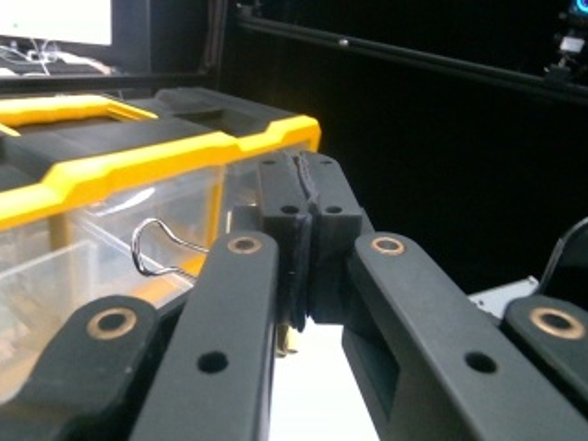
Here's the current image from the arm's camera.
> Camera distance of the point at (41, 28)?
1.68 m
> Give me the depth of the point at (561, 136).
1.15 m
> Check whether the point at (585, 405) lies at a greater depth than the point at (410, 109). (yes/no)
No
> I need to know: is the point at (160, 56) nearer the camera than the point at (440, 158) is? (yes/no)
No
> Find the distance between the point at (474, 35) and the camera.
1.18 m
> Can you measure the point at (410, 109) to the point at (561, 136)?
0.42 m
